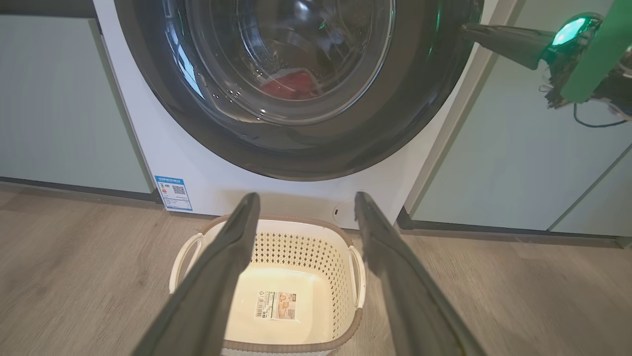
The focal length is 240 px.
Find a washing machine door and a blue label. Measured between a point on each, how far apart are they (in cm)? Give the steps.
Washing machine door: at (395, 113), depth ≈ 40.7 cm
Blue label: at (173, 193), depth ≈ 60.8 cm
Difference in the image plane ≈ 51.4 cm
Depth difference = 60.8 - 40.7 = 20.1 cm
Straight-line distance = sqrt(difference in the image plane^2 + depth difference^2) = sqrt(51.4^2 + 20.1^2) = 55.2 cm
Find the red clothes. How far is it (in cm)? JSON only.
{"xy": [291, 84], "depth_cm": 43.9}
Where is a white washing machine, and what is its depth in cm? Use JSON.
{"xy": [162, 157], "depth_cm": 53.7}
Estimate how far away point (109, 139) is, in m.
0.518
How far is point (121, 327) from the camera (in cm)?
45.7
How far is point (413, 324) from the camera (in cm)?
5.7
